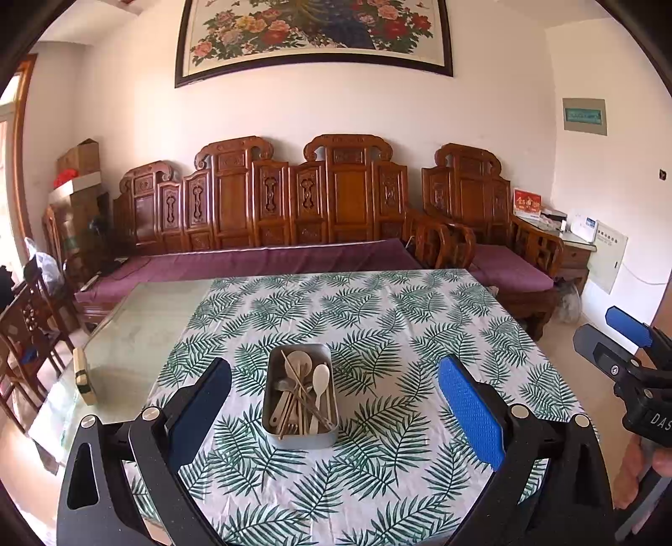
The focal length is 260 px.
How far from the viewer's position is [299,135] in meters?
1.346

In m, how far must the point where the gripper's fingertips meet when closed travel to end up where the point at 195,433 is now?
0.079

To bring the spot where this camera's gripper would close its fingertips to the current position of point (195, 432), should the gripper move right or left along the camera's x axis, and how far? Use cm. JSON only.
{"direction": "left", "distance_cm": 5.2}

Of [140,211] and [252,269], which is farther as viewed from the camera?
[140,211]

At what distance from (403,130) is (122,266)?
204.1 centimetres

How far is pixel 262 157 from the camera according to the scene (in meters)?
1.361

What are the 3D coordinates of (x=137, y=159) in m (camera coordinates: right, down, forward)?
(-1.419, -0.905, 1.279)

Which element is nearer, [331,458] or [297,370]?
[331,458]

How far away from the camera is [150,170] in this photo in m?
1.300

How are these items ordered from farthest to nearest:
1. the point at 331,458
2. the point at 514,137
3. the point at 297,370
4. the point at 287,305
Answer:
the point at 514,137, the point at 287,305, the point at 297,370, the point at 331,458

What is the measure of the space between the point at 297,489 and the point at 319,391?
200 mm

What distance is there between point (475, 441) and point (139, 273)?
5.462 feet

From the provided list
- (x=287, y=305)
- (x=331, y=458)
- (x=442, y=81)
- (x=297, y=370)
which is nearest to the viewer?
(x=331, y=458)

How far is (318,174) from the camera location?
1.410 m

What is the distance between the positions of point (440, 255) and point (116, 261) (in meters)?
2.011

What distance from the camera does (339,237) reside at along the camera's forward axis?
4.950 ft

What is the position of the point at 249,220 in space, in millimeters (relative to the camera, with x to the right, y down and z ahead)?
(-520, -395, 1458)

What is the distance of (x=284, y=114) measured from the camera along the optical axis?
1281 millimetres

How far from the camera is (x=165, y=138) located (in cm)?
125.1

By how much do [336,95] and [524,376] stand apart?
5.313ft

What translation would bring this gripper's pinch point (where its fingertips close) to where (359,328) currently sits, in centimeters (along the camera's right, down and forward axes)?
(6.1, 7.3, 51.5)

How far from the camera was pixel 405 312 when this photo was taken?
705 millimetres

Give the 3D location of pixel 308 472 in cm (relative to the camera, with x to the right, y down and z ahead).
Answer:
(-4.2, 29.1, 32.6)

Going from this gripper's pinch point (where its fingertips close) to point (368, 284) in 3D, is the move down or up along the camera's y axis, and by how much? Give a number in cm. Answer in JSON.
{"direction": "up", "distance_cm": 4.0}

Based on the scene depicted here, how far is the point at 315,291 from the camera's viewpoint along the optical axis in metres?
0.811

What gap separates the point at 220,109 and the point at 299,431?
1719 millimetres

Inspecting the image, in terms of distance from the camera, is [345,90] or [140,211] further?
[140,211]
